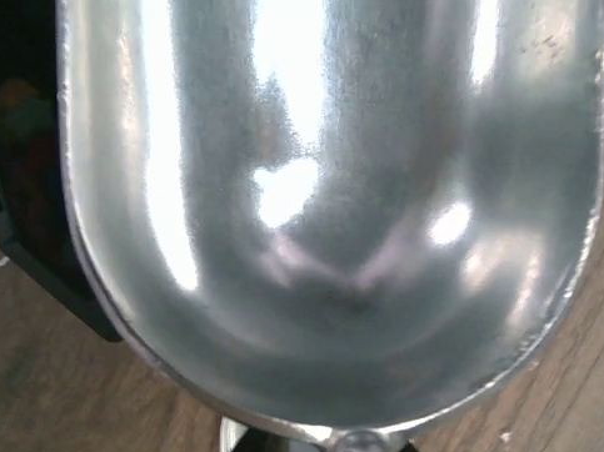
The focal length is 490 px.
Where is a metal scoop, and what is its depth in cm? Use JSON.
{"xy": [335, 159], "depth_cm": 11.4}
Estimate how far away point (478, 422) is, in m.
0.218
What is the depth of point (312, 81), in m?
0.112
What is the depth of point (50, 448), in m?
0.250
